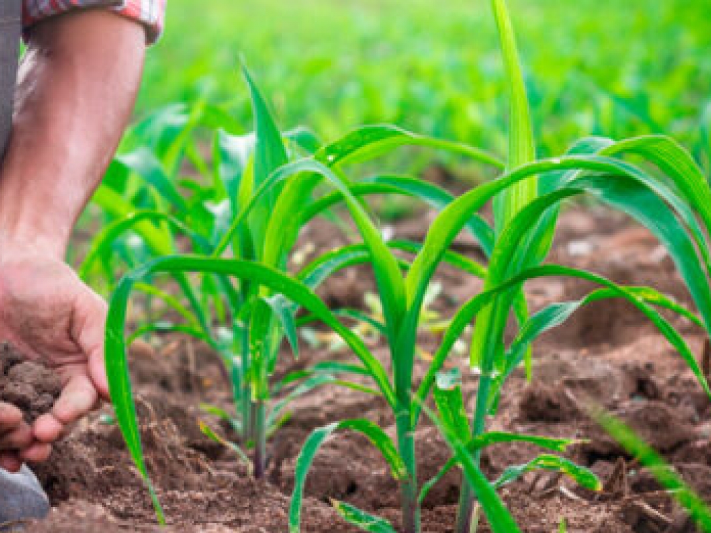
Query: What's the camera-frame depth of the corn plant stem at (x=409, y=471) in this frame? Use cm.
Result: About 104.4 cm.
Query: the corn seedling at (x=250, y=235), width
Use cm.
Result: Best guess: 26.6 cm.
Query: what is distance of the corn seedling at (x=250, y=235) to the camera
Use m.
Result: It's about 1.199 m away.
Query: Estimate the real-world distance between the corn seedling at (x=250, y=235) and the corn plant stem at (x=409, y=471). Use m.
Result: Roughly 0.230 m in a straight line.
